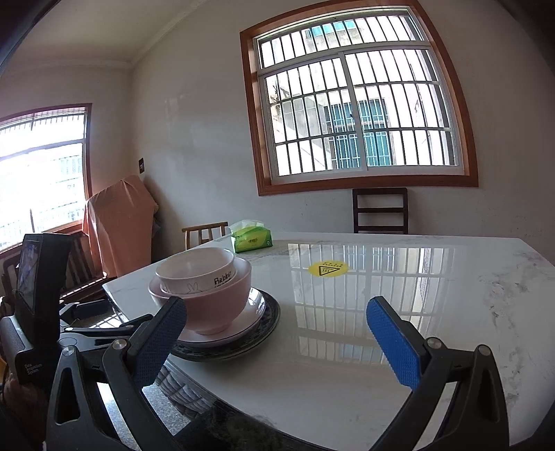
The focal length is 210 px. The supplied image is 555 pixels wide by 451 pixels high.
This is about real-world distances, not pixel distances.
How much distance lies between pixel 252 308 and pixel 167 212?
227.7cm

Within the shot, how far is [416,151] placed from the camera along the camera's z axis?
110.8cm

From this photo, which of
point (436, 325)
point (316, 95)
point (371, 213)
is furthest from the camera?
point (316, 95)

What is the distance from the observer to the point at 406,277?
36.2cm

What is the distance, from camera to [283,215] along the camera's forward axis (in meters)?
1.501

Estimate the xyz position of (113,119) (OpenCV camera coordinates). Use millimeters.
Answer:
(-2355, -1694, 2046)

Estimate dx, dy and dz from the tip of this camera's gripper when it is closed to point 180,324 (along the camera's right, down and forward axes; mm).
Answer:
(-53, 11, -29)

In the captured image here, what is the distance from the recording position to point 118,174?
7.494ft

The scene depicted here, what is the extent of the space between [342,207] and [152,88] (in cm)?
271.5

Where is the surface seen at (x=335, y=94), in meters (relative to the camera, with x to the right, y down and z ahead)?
(0.426, -1.036, 1.266)

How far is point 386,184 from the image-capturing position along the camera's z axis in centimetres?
109.6

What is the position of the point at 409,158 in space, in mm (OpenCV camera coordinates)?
(879, -519, 1144)

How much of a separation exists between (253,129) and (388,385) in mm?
1628

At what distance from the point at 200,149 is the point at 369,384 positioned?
6.554 feet

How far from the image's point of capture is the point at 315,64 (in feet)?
4.091

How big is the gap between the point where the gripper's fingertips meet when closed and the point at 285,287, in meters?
0.289

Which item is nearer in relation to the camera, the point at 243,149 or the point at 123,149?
the point at 243,149

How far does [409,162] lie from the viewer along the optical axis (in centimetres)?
115.3

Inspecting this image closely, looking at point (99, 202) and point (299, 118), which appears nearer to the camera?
point (299, 118)

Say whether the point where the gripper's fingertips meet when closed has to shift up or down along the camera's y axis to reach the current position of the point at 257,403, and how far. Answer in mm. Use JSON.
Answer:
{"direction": "down", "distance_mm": 126}

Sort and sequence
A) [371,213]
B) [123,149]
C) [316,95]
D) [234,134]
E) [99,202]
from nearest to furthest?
1. [371,213]
2. [316,95]
3. [234,134]
4. [99,202]
5. [123,149]

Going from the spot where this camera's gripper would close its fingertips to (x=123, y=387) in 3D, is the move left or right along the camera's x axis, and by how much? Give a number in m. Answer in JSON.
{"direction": "left", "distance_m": 0.048}

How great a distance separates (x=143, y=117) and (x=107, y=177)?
0.947m

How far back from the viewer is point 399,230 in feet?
3.581

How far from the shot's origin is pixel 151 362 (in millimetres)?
66

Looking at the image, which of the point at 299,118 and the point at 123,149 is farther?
the point at 123,149

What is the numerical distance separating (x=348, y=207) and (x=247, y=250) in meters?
0.809
